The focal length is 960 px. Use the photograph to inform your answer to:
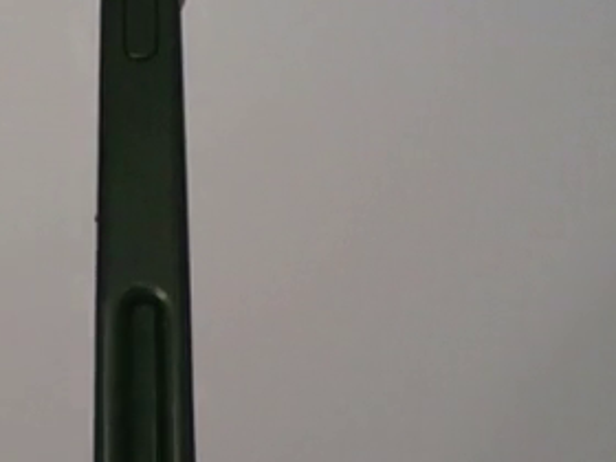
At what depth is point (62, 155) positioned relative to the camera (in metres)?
0.485

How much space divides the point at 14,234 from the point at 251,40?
0.513 ft

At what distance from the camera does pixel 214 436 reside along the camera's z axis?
51.4 cm

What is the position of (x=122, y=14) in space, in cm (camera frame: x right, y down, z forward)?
(-1.9, -2.2, 9.8)

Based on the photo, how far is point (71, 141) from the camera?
485 millimetres

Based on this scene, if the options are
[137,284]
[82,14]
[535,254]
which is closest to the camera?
[137,284]

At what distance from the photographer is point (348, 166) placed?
49.6 centimetres

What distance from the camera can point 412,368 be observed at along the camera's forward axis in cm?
51.4

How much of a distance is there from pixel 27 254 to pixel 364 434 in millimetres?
205

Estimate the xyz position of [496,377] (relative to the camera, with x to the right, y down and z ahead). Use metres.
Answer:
(0.096, 0.077, 0.518)

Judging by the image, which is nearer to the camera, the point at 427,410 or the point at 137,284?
the point at 137,284

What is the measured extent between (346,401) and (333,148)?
0.133m

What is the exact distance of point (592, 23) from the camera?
49.3 cm

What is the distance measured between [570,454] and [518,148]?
0.539 ft

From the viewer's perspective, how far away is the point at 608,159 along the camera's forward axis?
504 mm

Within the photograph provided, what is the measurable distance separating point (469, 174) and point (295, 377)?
135 mm

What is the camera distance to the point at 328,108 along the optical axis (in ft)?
1.609

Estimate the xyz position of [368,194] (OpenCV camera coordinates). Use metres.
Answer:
(0.028, -0.017, 0.499)

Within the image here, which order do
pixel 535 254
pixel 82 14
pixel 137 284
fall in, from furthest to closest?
pixel 535 254
pixel 82 14
pixel 137 284

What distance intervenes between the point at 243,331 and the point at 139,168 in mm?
421

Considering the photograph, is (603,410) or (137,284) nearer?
(137,284)

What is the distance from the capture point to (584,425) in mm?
524
